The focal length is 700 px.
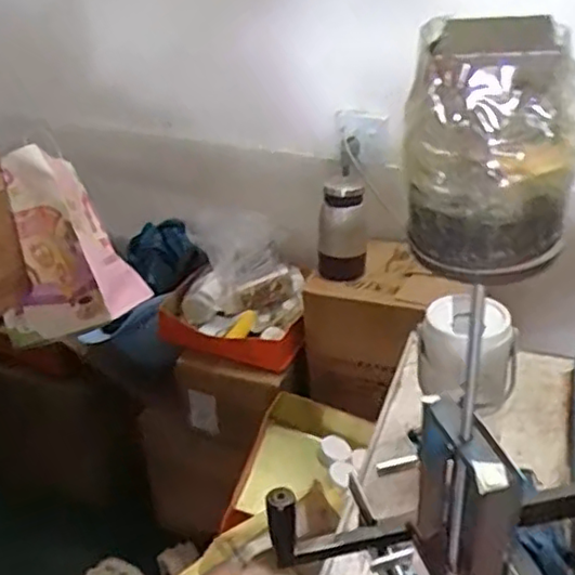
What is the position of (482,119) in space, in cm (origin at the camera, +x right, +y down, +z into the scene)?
(6.3, -5.4, 22.2)

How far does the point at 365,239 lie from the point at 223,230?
343 millimetres

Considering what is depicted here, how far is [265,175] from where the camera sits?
4.430 feet

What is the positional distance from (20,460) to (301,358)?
29.06 inches

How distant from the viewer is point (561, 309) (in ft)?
3.975

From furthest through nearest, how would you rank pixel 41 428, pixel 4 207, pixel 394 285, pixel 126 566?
pixel 41 428, pixel 126 566, pixel 394 285, pixel 4 207

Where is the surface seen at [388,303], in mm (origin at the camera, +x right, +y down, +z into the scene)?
(167, 27, 1150)

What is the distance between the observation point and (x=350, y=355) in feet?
3.944

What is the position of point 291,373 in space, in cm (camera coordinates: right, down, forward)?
(0.8, 15.2, 124.0)

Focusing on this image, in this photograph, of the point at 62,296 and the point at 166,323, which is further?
the point at 166,323

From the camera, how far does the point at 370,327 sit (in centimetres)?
117.9

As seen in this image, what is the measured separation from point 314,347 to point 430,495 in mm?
844

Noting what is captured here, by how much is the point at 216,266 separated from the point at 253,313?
0.123 metres

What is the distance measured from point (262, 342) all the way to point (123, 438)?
476mm

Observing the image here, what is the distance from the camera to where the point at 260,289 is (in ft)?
4.282

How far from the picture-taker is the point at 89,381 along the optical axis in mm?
1476

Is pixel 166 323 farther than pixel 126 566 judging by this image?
No

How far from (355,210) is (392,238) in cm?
10.2

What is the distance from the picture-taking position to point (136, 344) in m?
1.371

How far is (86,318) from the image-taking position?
41.53 inches

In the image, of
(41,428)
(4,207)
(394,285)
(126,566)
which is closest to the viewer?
(4,207)

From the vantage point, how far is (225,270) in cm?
134.4

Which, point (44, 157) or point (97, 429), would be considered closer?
point (44, 157)
